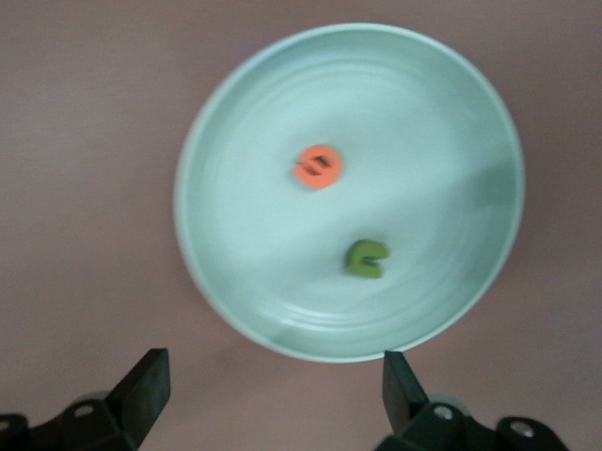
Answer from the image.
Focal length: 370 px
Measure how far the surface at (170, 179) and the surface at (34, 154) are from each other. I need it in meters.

0.080 meters

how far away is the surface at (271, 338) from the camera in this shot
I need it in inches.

9.2 inches

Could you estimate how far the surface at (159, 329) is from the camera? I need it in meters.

0.254 meters

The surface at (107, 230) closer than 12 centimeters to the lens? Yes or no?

no

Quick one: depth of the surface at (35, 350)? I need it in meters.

0.254 meters

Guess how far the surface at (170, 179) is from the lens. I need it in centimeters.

22.3 centimeters

